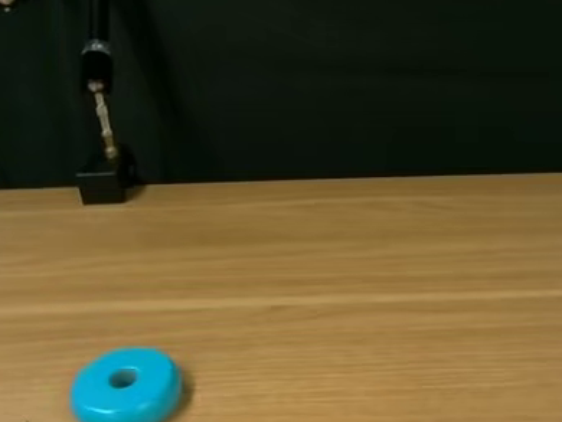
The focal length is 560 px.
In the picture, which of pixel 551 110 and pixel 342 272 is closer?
pixel 342 272

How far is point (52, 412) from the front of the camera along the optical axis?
333mm

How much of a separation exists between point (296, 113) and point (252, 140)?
0.218ft

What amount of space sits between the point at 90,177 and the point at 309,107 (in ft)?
0.890

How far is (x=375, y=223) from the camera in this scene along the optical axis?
0.523 metres

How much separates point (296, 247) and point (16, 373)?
23.9 centimetres

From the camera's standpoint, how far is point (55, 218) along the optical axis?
580 millimetres

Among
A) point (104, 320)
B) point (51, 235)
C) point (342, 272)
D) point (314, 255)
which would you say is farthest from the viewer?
point (51, 235)

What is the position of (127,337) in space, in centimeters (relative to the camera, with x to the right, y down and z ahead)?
(-10.8, 9.0, 39.4)

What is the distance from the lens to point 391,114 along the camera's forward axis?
2.258 ft

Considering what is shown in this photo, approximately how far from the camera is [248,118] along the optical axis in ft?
2.352

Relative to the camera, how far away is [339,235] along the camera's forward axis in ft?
1.664

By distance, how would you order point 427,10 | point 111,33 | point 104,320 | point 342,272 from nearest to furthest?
point 104,320
point 342,272
point 427,10
point 111,33

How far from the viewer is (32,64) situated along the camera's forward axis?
70.6 cm

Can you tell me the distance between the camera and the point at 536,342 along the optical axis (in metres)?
0.358

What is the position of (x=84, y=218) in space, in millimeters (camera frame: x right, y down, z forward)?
(-198, 8, 576)

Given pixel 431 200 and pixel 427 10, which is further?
pixel 427 10

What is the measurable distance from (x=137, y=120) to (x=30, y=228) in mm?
224

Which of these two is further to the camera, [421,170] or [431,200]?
[421,170]

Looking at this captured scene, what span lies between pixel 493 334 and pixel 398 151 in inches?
14.64

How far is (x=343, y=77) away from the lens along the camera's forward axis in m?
0.679

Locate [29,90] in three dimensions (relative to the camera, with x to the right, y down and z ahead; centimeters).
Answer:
(-31.0, -14.9, 72.1)

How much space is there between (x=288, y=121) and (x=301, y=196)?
15.7 centimetres
